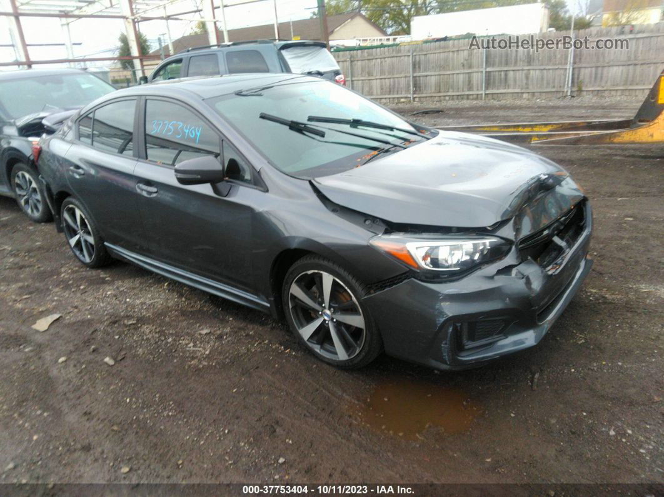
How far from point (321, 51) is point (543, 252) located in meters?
8.49

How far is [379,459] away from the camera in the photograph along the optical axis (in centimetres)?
257

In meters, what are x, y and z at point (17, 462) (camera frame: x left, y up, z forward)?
(1.65, -1.12, 2.74)

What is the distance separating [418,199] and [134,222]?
2.51 meters

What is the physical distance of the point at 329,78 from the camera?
33.1ft

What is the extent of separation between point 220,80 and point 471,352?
2.82m

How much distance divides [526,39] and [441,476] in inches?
721

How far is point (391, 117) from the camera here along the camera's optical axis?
4496 millimetres

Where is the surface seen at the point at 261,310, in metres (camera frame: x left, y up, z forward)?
(0.48, -0.42, 3.56)

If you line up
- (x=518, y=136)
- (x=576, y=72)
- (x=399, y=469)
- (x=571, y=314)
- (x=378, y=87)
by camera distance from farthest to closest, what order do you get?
(x=378, y=87), (x=576, y=72), (x=518, y=136), (x=571, y=314), (x=399, y=469)

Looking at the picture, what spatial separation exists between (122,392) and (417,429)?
1.83m

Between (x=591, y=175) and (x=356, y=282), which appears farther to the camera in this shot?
(x=591, y=175)

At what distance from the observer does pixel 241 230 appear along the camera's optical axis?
3.37 meters

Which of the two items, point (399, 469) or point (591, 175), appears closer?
point (399, 469)

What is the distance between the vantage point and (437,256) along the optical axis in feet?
8.72

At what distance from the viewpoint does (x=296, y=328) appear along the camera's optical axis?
3387 mm

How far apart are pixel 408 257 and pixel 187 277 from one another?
2019 millimetres

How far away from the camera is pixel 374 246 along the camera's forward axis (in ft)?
9.05

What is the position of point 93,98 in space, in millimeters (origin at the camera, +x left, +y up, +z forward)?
(3544, 2230, 7754)

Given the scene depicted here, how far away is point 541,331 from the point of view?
2.81 m

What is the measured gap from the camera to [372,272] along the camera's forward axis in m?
2.79

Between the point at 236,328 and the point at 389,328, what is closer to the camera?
the point at 389,328

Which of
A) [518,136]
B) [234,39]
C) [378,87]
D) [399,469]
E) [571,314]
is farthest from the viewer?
[234,39]
